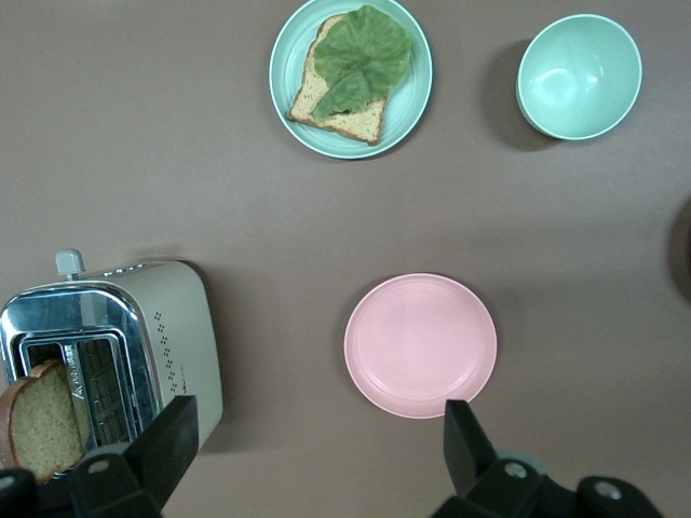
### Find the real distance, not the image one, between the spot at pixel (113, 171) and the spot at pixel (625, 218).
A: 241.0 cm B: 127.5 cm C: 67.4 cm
C: 67.4 cm

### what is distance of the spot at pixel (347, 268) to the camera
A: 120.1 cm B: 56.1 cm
B: 56.1 cm

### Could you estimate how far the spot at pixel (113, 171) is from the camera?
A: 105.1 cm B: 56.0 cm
B: 56.0 cm

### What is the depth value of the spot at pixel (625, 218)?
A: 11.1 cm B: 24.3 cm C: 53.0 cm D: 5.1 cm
C: 53.0 cm

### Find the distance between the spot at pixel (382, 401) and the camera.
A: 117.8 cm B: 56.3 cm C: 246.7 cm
B: 56.3 cm

